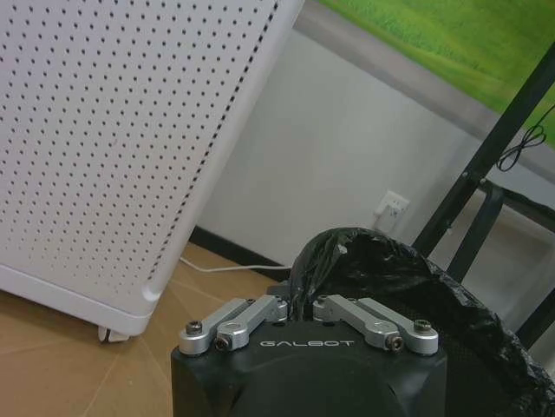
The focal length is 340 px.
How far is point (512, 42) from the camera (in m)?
0.936
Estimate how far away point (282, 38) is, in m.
0.456
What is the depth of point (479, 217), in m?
0.818
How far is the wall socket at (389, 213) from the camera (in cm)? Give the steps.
Real size ≈ 7.4 cm
Edges: (378, 206), (399, 219)
Size in pixels = √((399 - 378)² + (219 - 206)²) = 25 px
Depth = focal length × real size / size in pixels = 340 × 7.4 / 25 = 100.6 cm
